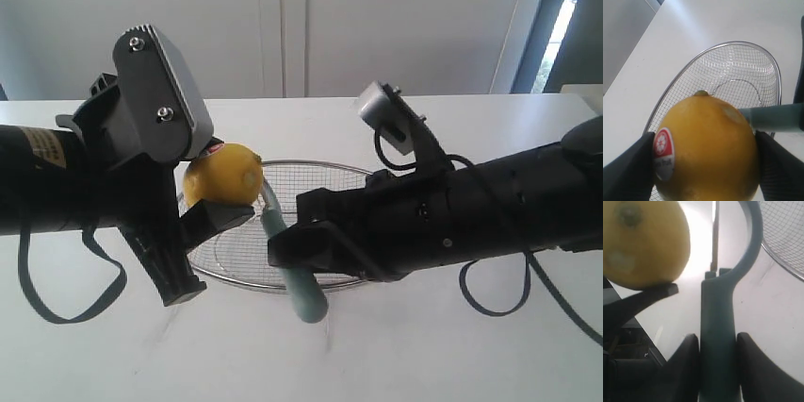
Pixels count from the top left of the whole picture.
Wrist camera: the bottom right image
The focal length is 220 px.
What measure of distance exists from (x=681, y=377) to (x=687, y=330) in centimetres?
37.0

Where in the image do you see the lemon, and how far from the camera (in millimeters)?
[633,237], 96 millimeters

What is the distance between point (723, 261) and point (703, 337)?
12.43 inches

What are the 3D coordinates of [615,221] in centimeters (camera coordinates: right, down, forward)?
(-3.6, -3.3, 9.2)

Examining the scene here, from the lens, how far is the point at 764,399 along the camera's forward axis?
63 mm

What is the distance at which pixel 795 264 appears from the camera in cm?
29.0

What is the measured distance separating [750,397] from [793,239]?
273mm

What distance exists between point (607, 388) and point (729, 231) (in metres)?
0.356

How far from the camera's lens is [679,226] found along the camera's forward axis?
0.348 feet

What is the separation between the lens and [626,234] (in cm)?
9.5

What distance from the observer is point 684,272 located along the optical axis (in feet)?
1.628

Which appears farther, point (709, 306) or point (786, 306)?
point (786, 306)

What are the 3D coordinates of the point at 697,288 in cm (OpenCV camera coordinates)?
(-1.2, -2.7, 44.9)

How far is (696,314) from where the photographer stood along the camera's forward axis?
0.434 m

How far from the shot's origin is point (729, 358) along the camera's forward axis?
0.100 metres

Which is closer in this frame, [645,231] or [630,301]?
[645,231]

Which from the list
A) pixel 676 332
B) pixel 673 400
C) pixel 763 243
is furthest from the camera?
pixel 676 332

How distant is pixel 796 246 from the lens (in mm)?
288

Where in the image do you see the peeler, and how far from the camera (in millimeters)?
(718,329), 103 millimeters
